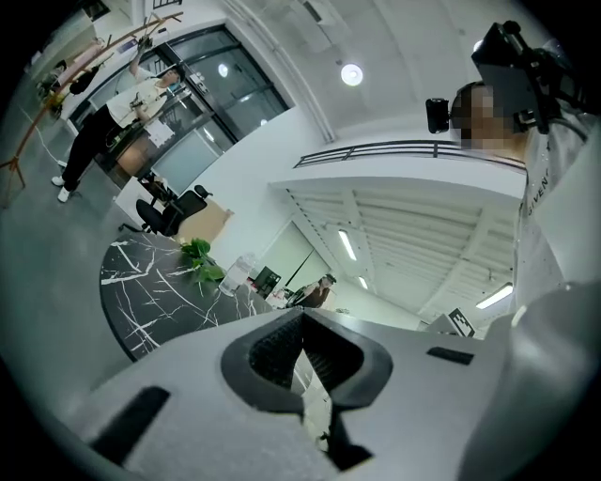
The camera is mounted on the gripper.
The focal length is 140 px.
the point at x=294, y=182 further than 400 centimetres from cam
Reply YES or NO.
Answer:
NO
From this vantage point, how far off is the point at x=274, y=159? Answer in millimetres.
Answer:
3189 millimetres
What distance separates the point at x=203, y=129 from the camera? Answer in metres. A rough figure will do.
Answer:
2.24 metres
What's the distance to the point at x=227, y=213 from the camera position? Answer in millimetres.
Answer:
2805 millimetres
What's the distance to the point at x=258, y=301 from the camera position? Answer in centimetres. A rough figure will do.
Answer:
74 centimetres
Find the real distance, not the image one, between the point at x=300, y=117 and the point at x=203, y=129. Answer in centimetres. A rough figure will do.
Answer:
253 centimetres
